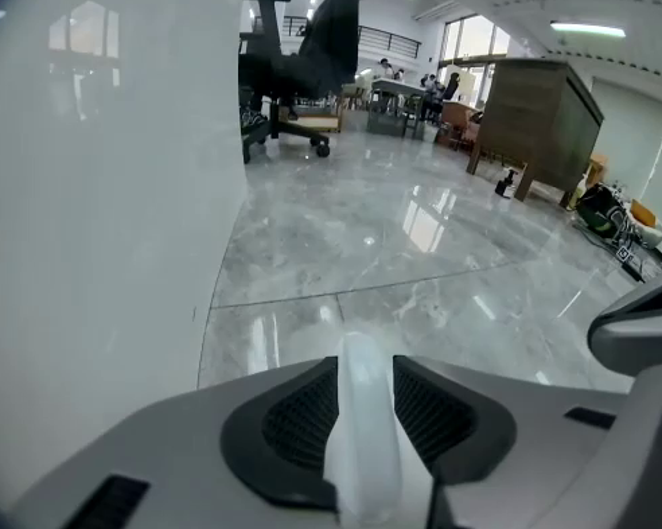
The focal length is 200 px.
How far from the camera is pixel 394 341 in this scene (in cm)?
21.9

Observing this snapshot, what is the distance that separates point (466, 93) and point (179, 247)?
5.00 meters

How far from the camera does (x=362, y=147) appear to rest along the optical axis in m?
1.26

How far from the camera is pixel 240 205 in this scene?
1.494 feet

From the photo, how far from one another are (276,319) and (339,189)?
45.2 cm

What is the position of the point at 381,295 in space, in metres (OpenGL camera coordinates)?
(0.069, -0.043, -0.273)

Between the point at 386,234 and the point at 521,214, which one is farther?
the point at 521,214

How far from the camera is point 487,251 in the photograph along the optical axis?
37.0 cm

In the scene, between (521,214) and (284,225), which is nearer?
(284,225)

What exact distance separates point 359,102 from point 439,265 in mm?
4204

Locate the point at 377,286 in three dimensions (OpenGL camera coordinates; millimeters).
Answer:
(66, -31, -287)

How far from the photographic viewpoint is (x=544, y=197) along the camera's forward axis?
0.98 metres

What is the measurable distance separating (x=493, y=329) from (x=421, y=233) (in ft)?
0.81

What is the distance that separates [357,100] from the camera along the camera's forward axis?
126.40 inches

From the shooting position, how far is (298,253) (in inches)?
13.32

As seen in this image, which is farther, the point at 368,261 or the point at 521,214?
the point at 521,214

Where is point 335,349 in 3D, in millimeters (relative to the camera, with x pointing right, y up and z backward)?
(4, -92, -213)

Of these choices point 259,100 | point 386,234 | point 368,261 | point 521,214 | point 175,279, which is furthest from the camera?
point 259,100

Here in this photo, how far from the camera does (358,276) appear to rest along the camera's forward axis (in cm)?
30.1

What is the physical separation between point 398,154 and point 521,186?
2.574 ft

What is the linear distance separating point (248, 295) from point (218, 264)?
81mm

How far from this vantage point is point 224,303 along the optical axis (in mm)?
255

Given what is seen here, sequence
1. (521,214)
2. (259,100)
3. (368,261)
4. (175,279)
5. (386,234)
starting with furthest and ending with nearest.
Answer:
1. (259,100)
2. (521,214)
3. (386,234)
4. (368,261)
5. (175,279)
